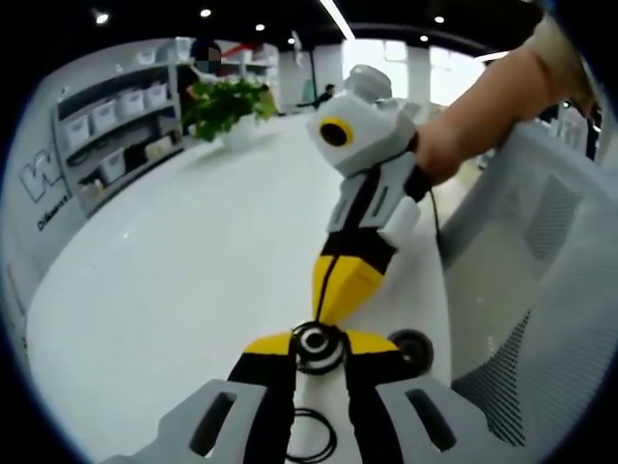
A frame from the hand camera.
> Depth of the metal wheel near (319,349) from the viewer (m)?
0.130 m
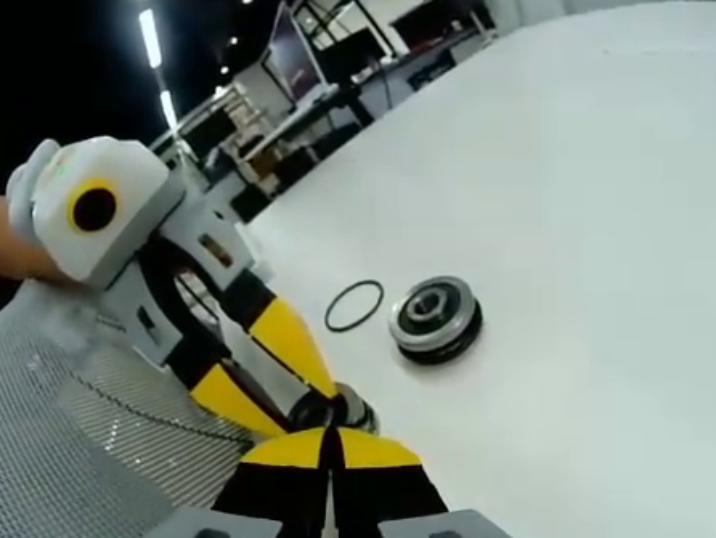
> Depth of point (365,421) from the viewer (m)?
0.128 m
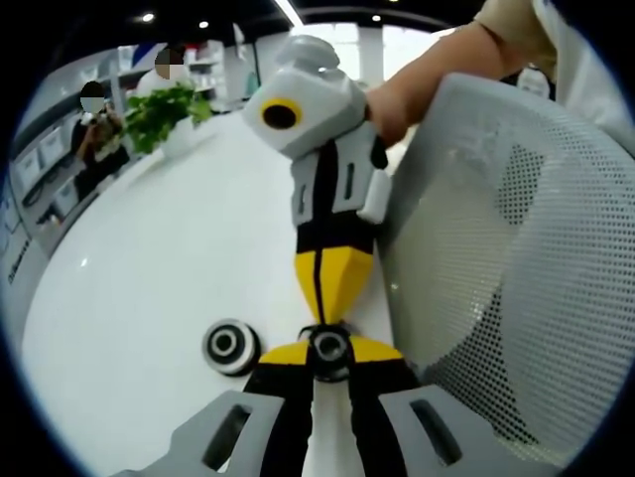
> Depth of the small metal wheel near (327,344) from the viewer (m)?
0.125 m
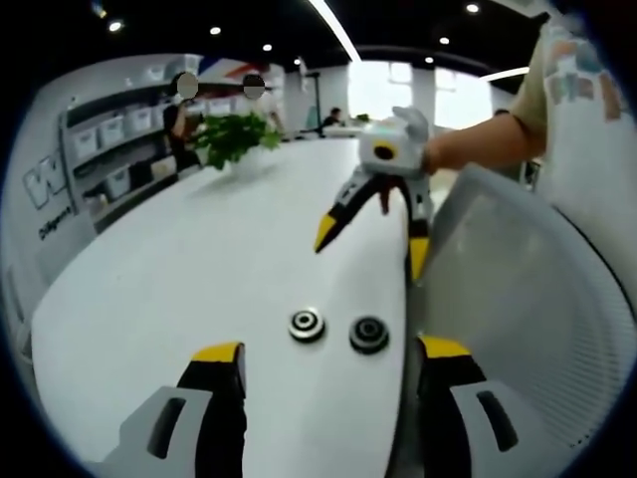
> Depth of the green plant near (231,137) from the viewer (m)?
0.645 m
